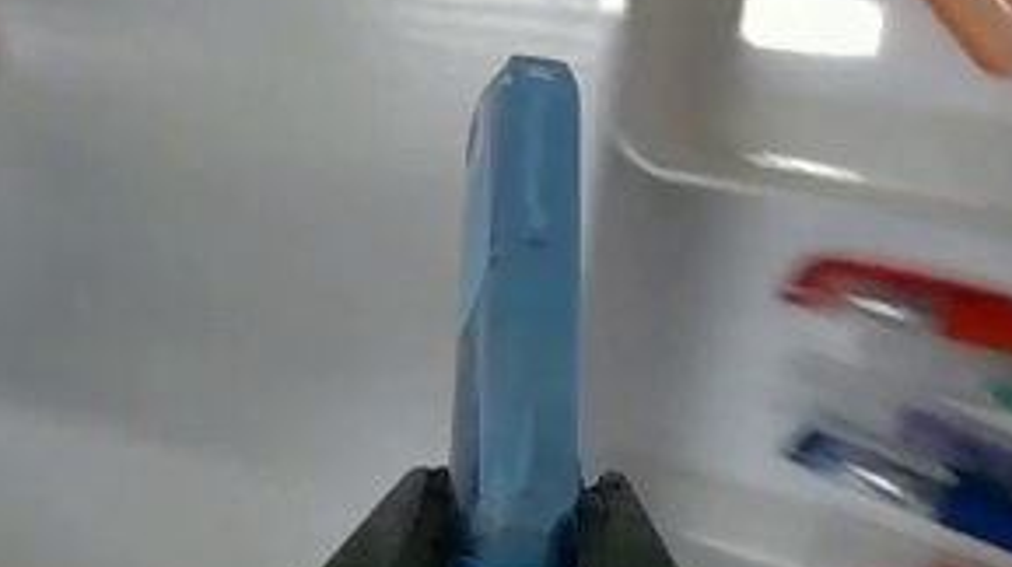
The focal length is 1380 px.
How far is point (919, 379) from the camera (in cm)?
30.2
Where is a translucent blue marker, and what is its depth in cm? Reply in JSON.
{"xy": [513, 460], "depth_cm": 14.0}
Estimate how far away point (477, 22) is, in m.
0.344
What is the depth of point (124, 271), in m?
0.411
